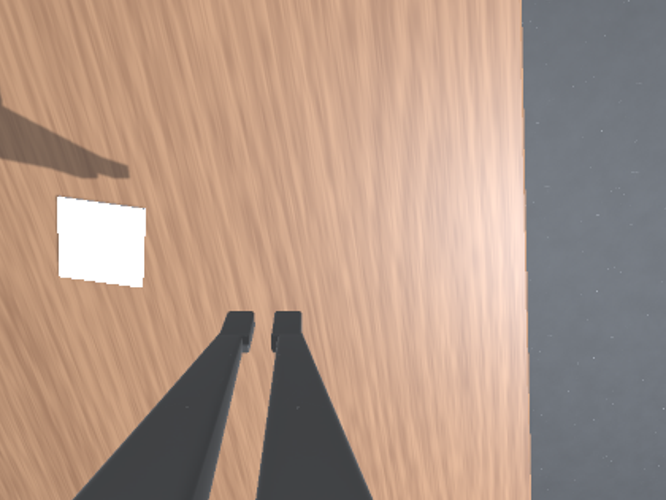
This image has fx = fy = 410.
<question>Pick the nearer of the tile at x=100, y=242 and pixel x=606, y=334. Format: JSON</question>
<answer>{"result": "tile at x=100, y=242"}</answer>
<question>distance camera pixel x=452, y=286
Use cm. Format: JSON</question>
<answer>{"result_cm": 27.6}</answer>
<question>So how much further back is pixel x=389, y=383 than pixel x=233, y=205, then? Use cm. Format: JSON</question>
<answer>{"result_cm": 4.8}</answer>
